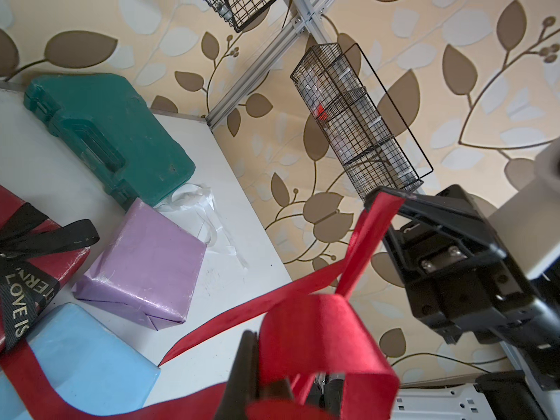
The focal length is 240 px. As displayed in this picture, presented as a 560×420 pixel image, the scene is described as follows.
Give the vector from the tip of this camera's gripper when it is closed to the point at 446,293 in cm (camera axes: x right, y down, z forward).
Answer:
(14.2, 1.3, 10.8)

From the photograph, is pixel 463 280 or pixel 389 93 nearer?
pixel 463 280

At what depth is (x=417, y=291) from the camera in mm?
209

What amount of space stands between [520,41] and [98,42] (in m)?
0.826

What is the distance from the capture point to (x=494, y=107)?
56.0 cm

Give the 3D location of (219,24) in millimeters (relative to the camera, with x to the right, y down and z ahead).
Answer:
(-139, -393, 517)

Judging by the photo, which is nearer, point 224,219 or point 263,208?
point 224,219

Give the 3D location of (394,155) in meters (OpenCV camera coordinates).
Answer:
(0.284, -0.128, 0.617)

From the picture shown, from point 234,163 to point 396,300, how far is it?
65.7 centimetres

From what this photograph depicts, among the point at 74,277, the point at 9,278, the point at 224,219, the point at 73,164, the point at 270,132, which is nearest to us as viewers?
the point at 9,278

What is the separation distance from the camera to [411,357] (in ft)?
2.394

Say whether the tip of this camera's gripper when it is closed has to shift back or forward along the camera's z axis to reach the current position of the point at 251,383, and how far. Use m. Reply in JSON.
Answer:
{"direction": "back", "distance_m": 0.028}

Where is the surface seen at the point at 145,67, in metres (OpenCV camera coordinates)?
(-0.296, -0.295, 0.488)

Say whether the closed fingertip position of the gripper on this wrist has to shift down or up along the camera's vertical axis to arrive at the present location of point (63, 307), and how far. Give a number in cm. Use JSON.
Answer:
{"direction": "down", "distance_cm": 4.5}

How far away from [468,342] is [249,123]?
858 millimetres

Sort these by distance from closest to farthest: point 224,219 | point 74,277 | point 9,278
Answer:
point 9,278 < point 74,277 < point 224,219

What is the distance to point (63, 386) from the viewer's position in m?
0.197

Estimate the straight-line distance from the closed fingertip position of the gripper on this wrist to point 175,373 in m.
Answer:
0.352

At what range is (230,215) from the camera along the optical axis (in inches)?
25.25

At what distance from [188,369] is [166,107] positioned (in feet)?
1.984

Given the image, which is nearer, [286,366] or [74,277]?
[286,366]

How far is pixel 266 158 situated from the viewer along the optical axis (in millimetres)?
788

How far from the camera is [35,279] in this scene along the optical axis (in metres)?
0.213

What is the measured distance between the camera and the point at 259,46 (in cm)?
65.7

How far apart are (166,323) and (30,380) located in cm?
15.3

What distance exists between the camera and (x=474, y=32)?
0.549 metres

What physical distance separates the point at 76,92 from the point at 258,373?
500mm
